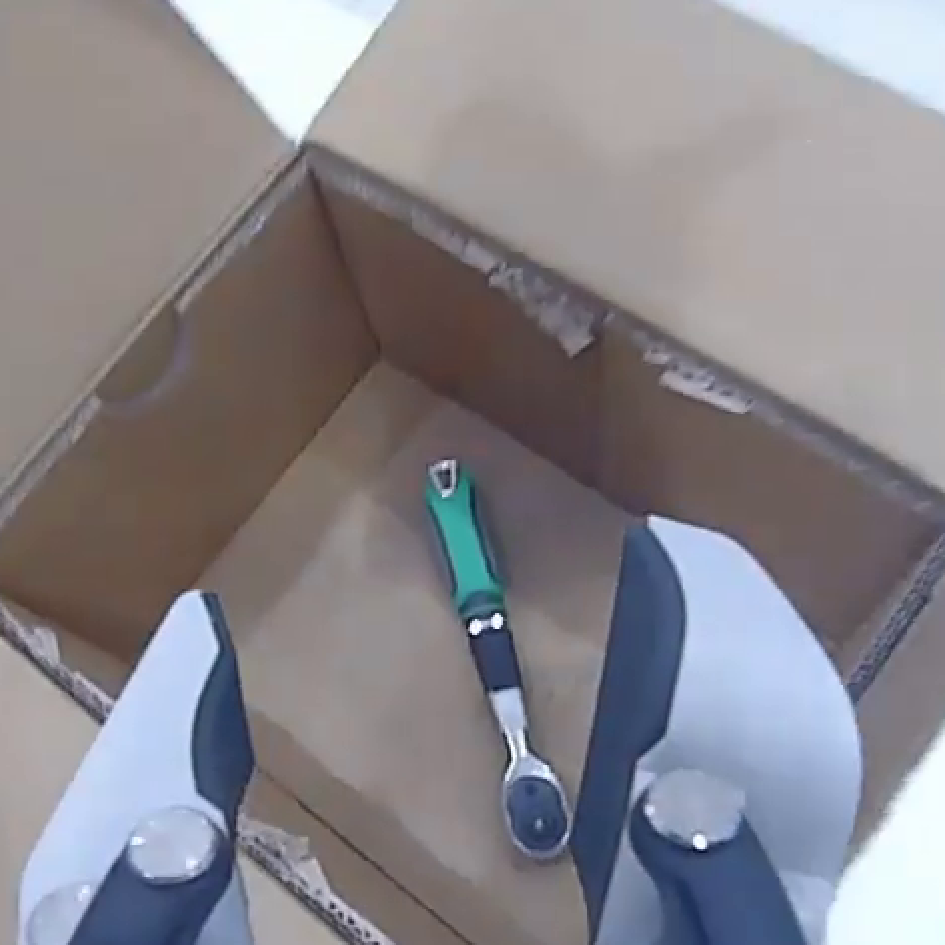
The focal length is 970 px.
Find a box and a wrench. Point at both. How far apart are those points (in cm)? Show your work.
Box: pixel (729, 161), depth ≈ 36.2 cm
Wrench: pixel (495, 645), depth ≈ 46.4 cm
Gap in the image plane ≈ 21.3 cm
Depth gap = 46.4 - 36.2 = 10.2 cm
Straight-line distance = √(gap in the image plane² + depth gap²) = √(21.3² + 10.2²) = 23.6 cm
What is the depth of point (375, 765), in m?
0.47
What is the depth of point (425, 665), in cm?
48.2
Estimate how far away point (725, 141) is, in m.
0.36
